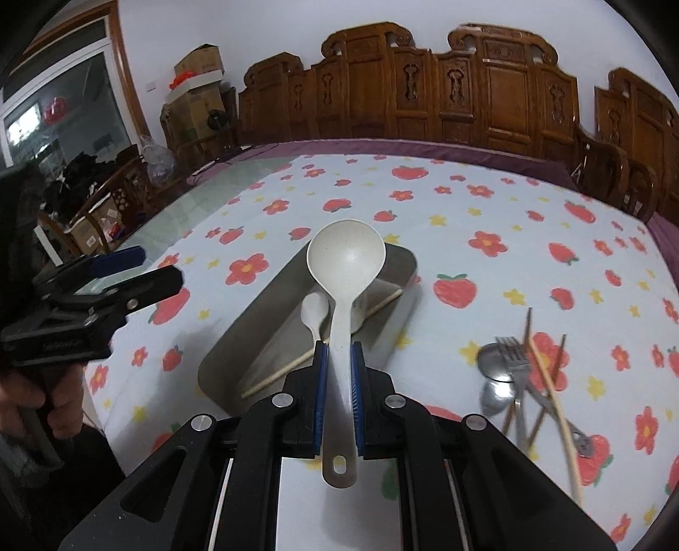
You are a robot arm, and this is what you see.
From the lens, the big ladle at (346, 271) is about 6.9 in away.
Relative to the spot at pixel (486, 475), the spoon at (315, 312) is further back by 8.5 in.
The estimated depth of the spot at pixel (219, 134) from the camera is 59.9 in.
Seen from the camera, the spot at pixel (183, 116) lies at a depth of 54.2 in.
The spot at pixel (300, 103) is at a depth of 51.1 in.
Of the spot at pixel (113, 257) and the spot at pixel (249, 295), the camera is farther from the spot at pixel (249, 295).
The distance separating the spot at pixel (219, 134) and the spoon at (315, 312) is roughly 74.2 in.
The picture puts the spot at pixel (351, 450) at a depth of 3.4 in.
